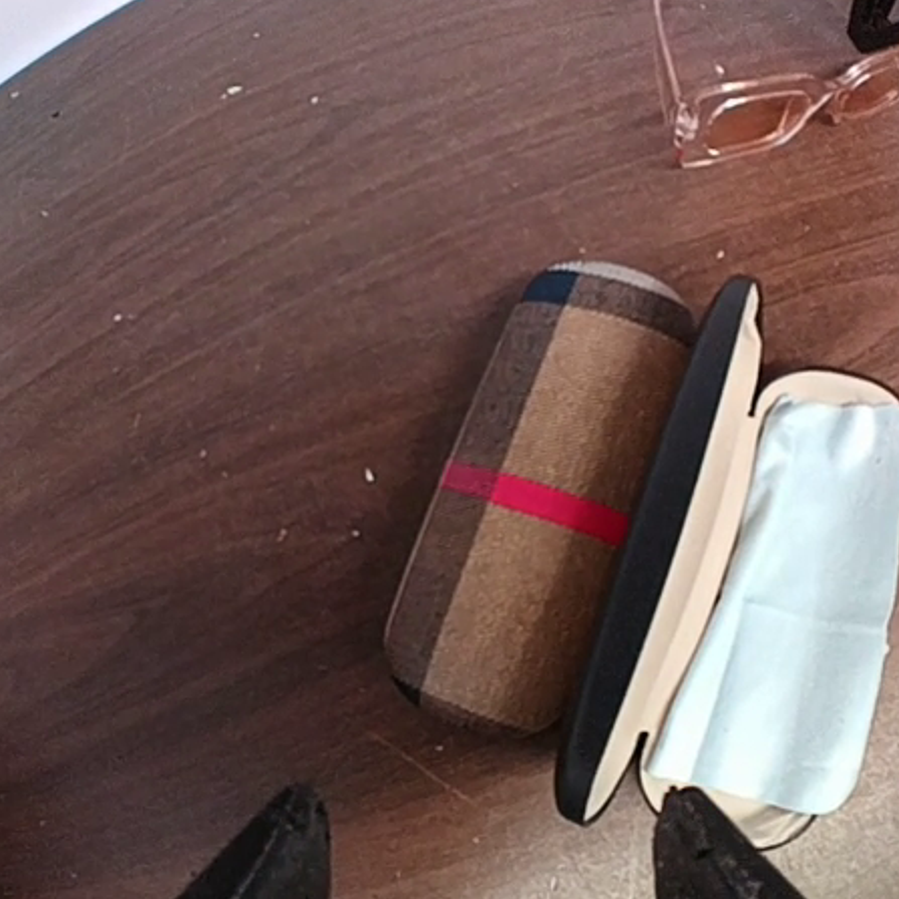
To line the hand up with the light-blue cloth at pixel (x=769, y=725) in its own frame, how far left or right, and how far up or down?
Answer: right by 8.7 centimeters; down by 6.3 centimeters
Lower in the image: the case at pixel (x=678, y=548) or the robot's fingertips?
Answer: the robot's fingertips
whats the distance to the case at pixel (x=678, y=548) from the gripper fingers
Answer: approx 8.4 centimeters
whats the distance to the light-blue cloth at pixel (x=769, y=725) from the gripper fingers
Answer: approx 13.3 centimeters
